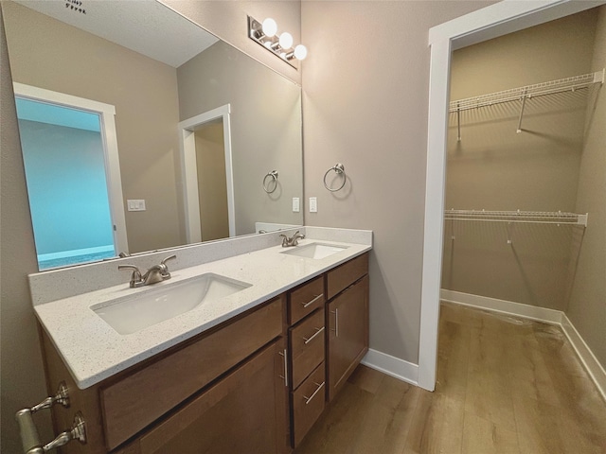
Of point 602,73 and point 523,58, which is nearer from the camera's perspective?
point 602,73

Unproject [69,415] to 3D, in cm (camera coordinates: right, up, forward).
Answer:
(-61, -49, 65)

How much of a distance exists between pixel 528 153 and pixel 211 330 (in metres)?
2.87

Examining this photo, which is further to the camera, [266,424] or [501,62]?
[501,62]

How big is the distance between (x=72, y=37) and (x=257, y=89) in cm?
92

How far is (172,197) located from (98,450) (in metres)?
0.91

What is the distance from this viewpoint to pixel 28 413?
0.57m

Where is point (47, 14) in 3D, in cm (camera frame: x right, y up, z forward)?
(-83, 69, 81)

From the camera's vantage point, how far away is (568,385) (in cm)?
149

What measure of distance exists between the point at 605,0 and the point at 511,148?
1480 millimetres

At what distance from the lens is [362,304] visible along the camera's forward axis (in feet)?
5.20

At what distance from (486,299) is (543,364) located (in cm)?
86

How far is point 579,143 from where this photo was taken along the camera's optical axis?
1.99m

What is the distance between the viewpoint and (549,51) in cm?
204

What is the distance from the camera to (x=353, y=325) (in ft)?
4.90

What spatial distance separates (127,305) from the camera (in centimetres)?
85

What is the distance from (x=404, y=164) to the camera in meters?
1.47

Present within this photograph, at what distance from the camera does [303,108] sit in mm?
1852

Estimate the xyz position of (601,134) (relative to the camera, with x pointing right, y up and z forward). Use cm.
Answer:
(196, 60, 162)

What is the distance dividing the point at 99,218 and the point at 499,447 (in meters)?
2.01

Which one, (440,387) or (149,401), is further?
(440,387)

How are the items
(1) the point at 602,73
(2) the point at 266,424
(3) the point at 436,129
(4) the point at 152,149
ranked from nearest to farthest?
(2) the point at 266,424 < (4) the point at 152,149 < (3) the point at 436,129 < (1) the point at 602,73

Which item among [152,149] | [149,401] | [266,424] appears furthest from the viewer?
[152,149]
